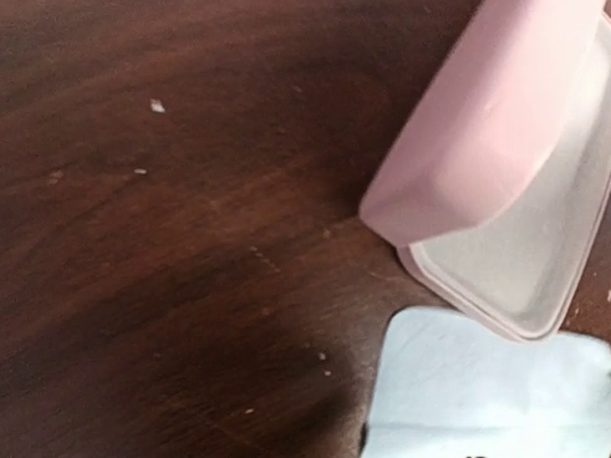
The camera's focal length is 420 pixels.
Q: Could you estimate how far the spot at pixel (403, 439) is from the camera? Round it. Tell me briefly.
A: Roughly 13 centimetres.
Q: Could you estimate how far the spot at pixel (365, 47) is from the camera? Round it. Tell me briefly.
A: Roughly 14 centimetres.
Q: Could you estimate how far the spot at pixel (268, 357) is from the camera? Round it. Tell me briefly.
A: Roughly 12 centimetres.
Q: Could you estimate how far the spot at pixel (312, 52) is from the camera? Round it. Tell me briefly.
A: Roughly 14 centimetres.
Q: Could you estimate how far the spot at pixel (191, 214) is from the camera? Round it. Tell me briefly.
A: Roughly 12 centimetres.
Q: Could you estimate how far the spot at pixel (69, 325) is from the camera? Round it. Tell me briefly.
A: Roughly 11 centimetres.
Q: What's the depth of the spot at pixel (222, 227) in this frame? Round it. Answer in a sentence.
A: I'd estimate 12 centimetres.
